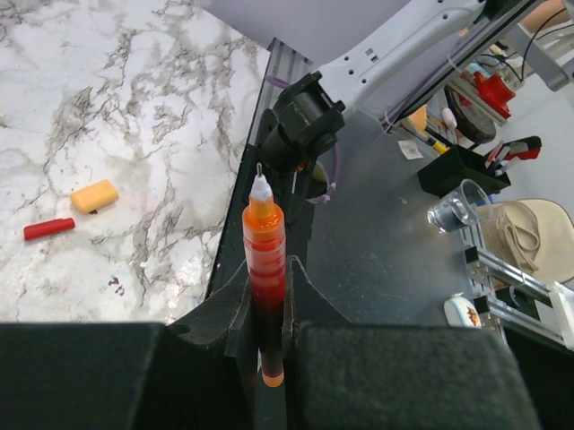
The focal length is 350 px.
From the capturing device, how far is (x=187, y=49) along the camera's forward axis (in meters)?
0.552

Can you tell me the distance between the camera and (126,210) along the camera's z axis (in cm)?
38.3

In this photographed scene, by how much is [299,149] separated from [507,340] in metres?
0.594

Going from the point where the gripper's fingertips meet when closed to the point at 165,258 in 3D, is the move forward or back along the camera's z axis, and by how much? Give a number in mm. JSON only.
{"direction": "forward", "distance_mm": 234}

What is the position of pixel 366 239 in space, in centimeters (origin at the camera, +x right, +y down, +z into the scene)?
(12.5, 3.3, 57.8)

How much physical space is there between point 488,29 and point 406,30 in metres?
0.323

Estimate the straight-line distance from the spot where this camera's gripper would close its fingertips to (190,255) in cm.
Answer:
27.5

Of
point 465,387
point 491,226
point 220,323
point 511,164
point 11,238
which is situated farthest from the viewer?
point 491,226

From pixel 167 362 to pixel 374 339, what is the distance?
2.2 cm

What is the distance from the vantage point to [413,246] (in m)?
0.643

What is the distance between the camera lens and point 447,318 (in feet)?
1.983

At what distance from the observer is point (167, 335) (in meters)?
0.038

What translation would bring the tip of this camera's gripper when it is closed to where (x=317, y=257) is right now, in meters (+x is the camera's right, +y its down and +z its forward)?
(0.047, 0.036, 0.353)

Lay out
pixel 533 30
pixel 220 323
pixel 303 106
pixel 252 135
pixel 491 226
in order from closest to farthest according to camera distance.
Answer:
pixel 220 323 → pixel 303 106 → pixel 252 135 → pixel 533 30 → pixel 491 226

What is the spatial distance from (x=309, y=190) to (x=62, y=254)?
342 millimetres

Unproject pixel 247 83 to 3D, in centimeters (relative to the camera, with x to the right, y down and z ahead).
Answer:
(-7.1, -23.1, 59.6)

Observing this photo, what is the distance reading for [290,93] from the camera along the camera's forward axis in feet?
1.400

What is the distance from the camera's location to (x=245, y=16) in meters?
0.659

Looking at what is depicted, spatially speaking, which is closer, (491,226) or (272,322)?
(272,322)

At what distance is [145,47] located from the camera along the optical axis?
19.87 inches

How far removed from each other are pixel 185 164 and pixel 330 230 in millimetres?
234

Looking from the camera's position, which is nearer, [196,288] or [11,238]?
[11,238]

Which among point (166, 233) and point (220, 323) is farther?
point (166, 233)

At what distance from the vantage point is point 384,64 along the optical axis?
40.1 centimetres

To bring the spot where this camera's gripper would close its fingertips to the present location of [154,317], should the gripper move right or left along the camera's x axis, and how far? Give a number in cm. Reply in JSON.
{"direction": "left", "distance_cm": 12.9}

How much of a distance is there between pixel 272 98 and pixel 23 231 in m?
0.428

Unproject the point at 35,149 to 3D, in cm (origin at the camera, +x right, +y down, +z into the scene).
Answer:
(-26.3, -7.3, 35.9)
